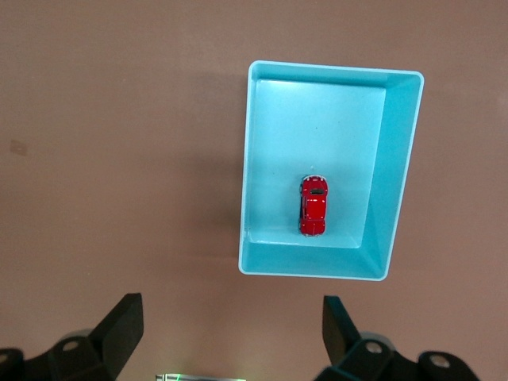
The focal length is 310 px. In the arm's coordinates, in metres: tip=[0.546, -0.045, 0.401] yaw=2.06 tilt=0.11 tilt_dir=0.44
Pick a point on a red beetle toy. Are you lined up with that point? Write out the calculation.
Red beetle toy: pixel (313, 205)
Going straight down, the gripper lands at: (247, 185)
Error right in the picture ≈ 0.111 m
Error up in the picture ≈ -0.048 m
Picture right, in the arm's axes = (cos(yaw), sin(yaw)) = (cos(2.06), sin(2.06)) = (-0.470, 0.883)
Picture up, in the arm's axes = (-sin(yaw), cos(yaw)) = (-0.883, -0.470)
Move = error right × picture right + error up × picture up = 0.111 × (-0.470, 0.883) + (-0.048) × (-0.883, -0.470) = (-0.010, 0.121) m
Goal = tip + move = (0.546, -0.045) + (-0.010, 0.121) = (0.536, 0.076) m
Distance to move = √((-0.010)² + 0.121²) = 0.121 m
Lined up (within 0.02 m)? 0.121 ≥ 0.02, so no
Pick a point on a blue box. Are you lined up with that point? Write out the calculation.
Blue box: pixel (397, 167)
Going straight down, the gripper lands at: (247, 185)
Error right in the picture ≈ 0.231 m
Error up in the picture ≈ 0.024 m
Picture right, in the arm's axes = (cos(yaw), sin(yaw)) = (cos(2.06), sin(2.06)) = (-0.470, 0.883)
Picture up, in the arm's axes = (-sin(yaw), cos(yaw)) = (-0.883, -0.470)
Move = error right × picture right + error up × picture up = 0.231 × (-0.470, 0.883) + 0.024 × (-0.883, -0.470) = (-0.130, 0.193) m
Goal = tip + move = (0.546, -0.045) + (-0.130, 0.193) = (0.416, 0.148) m
Distance to move = √((-0.130)² + 0.193²) = 0.233 m
Lined up (within 0.02 m)? 0.233 ≥ 0.02, so no
